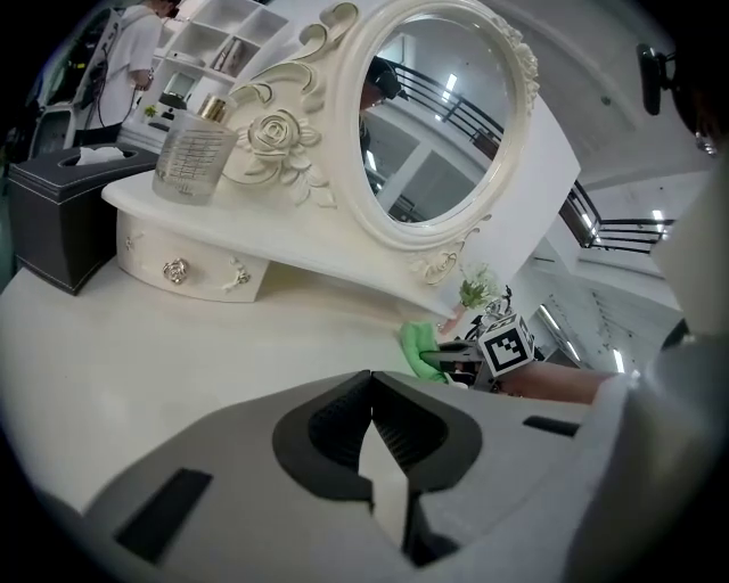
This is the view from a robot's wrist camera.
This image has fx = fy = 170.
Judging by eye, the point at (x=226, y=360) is 12.4 cm from the camera.
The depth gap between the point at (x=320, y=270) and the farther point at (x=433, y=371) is 9.6 cm.
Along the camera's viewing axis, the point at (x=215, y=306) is 15.4 cm out.
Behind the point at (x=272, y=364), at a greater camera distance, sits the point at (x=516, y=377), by 4.3 cm.
